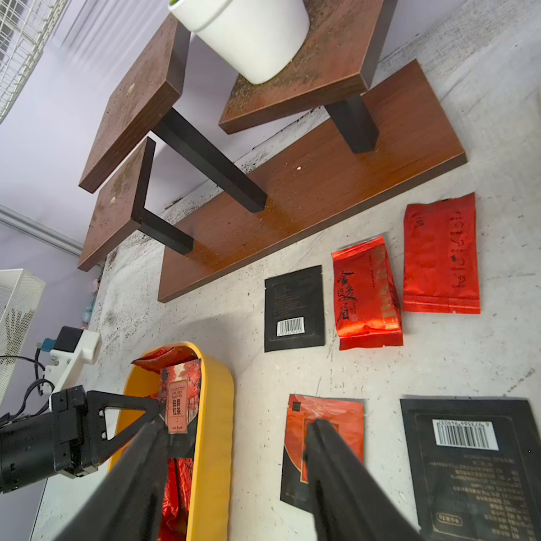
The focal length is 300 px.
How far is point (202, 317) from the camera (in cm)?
46.8
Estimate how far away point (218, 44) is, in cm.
23.9
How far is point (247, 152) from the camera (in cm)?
54.9
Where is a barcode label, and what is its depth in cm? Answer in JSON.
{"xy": [470, 434], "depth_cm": 21.3}
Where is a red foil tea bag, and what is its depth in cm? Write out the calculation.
Pixel: (441, 260)
Endpoints: (436, 201), (441, 312)
Apparent size = sqrt((441 - 436)**2 + (312 - 201)**2) = 111 px
Actual size ~ 9.8 cm
Depth = focal length * actual size / apparent size = 300 * 9.8 / 111 = 26.5 cm
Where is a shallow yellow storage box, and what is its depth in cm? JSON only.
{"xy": [212, 459], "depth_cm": 30.5}
